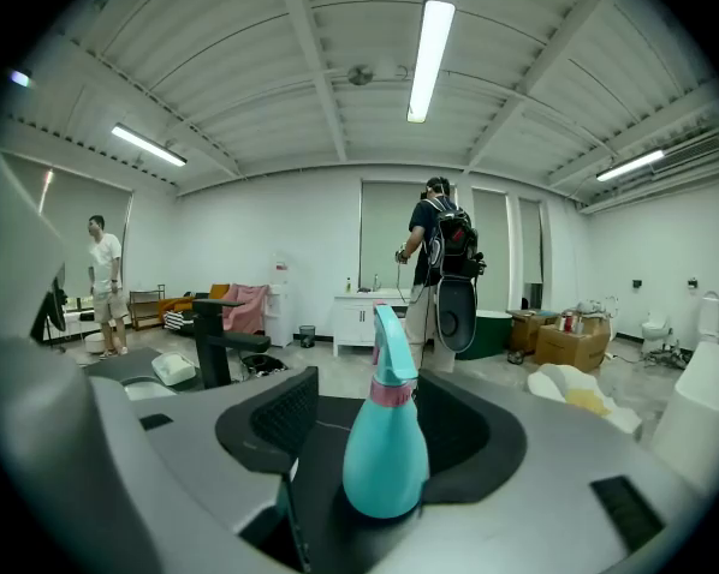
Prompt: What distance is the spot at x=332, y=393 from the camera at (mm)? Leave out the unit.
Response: 1487

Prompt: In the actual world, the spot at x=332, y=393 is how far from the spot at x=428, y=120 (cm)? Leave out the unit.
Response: 319.2

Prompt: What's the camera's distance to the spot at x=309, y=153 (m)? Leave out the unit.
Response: 2.392

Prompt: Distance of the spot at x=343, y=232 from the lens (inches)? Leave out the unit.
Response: 105.1

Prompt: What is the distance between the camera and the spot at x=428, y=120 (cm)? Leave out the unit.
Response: 166.1

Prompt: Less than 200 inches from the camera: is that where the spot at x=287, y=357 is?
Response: Yes

